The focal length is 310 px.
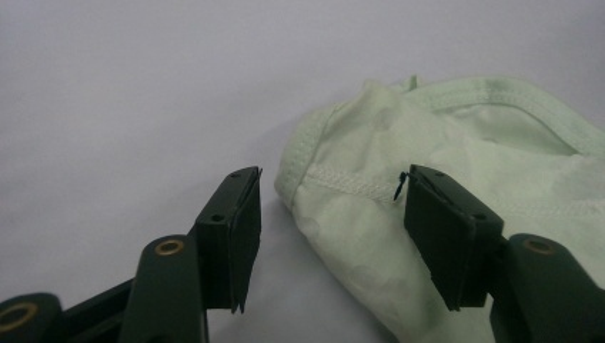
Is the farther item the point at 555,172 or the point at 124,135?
the point at 124,135

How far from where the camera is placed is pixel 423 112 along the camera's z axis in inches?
4.11

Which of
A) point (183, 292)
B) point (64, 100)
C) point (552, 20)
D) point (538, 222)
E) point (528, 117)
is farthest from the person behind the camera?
point (552, 20)

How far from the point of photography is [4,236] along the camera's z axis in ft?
0.368

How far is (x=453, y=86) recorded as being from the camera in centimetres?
12.4

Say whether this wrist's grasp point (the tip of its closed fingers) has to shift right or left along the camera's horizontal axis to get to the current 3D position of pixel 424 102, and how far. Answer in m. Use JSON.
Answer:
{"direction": "right", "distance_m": 0.034}

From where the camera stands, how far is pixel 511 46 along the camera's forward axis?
0.531 ft

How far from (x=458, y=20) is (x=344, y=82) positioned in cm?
8.1

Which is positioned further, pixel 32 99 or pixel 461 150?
pixel 32 99

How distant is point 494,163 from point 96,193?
0.148 meters

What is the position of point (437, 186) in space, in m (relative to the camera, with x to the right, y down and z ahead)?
(0.035, 0.004, 0.080)

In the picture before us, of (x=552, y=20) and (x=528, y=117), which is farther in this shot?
(x=552, y=20)

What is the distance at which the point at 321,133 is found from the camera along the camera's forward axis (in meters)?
0.091

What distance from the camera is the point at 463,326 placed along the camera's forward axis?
7.6 centimetres

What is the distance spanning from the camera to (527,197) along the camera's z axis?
97 mm

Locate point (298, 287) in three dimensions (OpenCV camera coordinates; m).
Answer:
(-0.001, 0.040, 0.106)

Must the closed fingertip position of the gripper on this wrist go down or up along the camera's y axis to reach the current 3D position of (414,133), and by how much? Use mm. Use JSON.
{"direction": "up", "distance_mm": 20}

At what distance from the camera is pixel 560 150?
0.109m

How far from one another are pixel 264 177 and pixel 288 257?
0.109ft

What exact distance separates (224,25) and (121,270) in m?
0.128

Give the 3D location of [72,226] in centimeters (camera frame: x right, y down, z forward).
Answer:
(-8.6, 2.0, 11.4)

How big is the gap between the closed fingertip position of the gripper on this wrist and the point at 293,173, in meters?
0.028

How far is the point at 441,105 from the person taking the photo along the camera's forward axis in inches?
4.60

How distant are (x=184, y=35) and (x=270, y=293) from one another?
135 millimetres

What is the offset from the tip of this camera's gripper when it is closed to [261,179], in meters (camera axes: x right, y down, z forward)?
(-0.026, -0.004, 0.011)

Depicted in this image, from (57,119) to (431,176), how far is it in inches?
6.06

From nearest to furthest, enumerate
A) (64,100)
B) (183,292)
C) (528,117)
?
(183,292)
(528,117)
(64,100)
